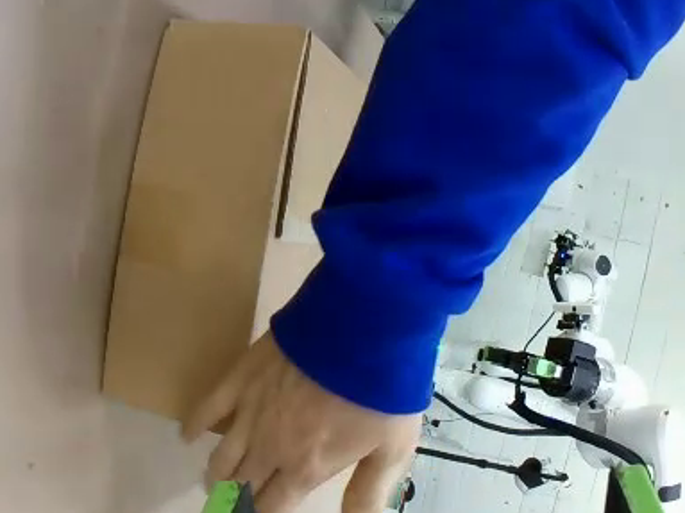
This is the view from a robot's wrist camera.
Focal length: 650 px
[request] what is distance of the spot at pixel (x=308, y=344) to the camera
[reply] 34.1 centimetres.
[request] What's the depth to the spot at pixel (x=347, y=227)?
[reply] 32.2 centimetres.
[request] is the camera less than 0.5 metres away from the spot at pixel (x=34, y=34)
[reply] Yes.
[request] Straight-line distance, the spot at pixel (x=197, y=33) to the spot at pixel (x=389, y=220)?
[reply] 17.8 centimetres.
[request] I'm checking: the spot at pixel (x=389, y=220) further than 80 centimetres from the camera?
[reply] No.
